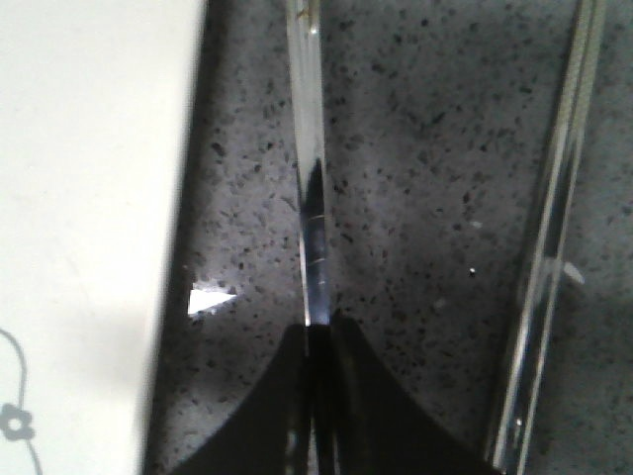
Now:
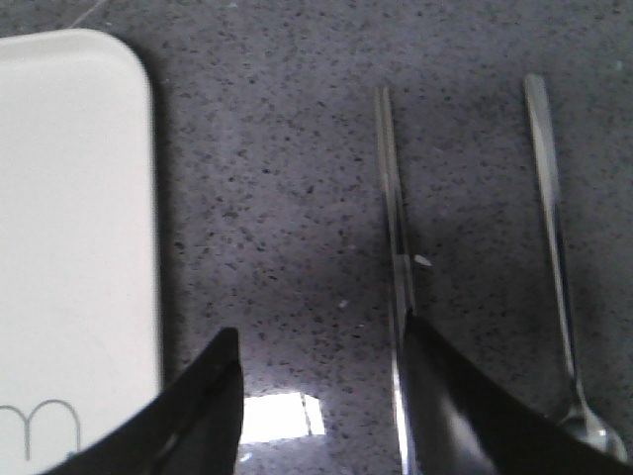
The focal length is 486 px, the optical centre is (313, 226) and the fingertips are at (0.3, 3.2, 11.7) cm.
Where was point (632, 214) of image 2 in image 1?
out of view
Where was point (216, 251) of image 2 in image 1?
[271, 174]
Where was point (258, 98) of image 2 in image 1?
out of view
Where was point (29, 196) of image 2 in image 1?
out of view
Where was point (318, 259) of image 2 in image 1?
[422, 229]
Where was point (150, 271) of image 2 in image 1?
[171, 181]
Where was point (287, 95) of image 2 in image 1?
out of view
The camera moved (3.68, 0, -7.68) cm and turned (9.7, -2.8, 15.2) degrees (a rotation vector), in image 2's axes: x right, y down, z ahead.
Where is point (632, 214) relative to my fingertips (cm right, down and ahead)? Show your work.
In image 1: out of view, so can't triangulate
Estimated depth ≈ 20.6 cm
Right of the camera = (x - centre x) · depth / focal length = (632 - 313) · 20.6 / 486 = 13.5 cm
Down from the camera = (y - centre y) · depth / focal length = (214 - 226) · 20.6 / 486 = -0.5 cm
Offset = (right, down, depth) - fingertips = (13.5, -0.5, 20.6) - (0.3, 3.2, 11.7) = (13.2, -3.7, 8.9) cm
Between the fingers? no
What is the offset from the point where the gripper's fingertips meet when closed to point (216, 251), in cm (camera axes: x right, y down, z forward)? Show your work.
In image 1: (271, 174)
Lens distortion: small
Corrected for the turn = (271, 174) rotated by (-9.7, 2.8, -15.2) degrees = (293, 265)
Shift in x = 293 - 216 = 77 px
Pixels from centre = 293 - 313 = -20 px
Depth = (focal length · move right - pixels from centre · move ahead) / shift = (486 · 3.68 - (-20) · (-7.68)) / 77 = (1788.48 - 153.6) / 77 = 1634.88 / 77 = 21.2 cm
Right of the camera = (x - centre x) · depth / focal length = (216 - 313) · 21.2 / 486 = -4.2 cm
Down from the camera = (y - centre y) · depth / focal length = (251 - 226) · 21.2 / 486 = 1.1 cm
Offset = (right, down, depth) - fingertips = (-4.2, 1.1, 21.2) - (0.3, 3.2, 11.7) = (-4.5, -2.1, 9.5) cm
Between the fingers? no
